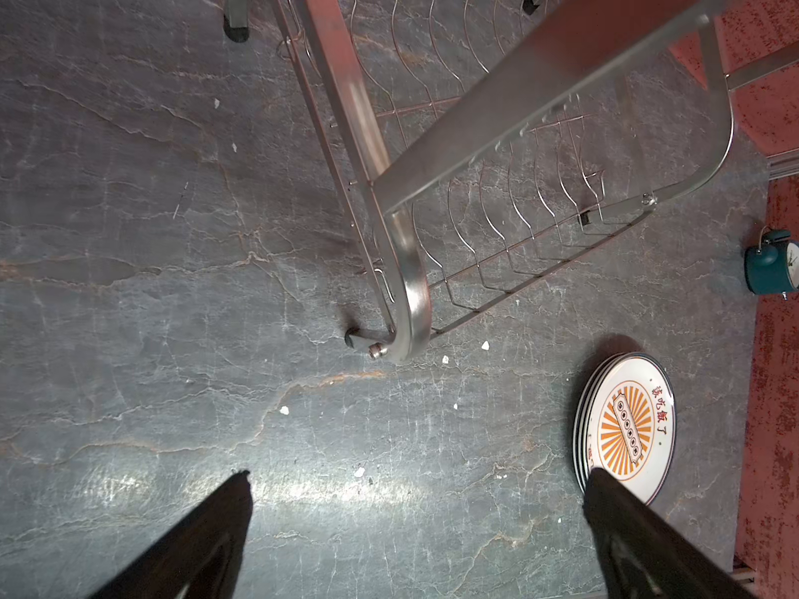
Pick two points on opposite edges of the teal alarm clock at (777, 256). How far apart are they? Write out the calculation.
Actual size ≈ 10.1 cm
Edges: (772, 293), (781, 230)
Size in pixels = √((781 - 772)² + (293 - 230)²) = 64 px
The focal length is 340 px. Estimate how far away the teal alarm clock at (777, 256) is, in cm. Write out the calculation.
Distance = focal length · actual size / size in pixels = 340 · 10.1 / 64 = 53.7 cm
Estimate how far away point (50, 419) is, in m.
0.196
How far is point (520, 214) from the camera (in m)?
0.364
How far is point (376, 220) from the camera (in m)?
0.132
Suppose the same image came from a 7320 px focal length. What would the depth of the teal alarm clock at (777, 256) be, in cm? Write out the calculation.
Distance = focal length · actual size / size in pixels = 7320 · 10.1 / 64 = 1155.2 cm
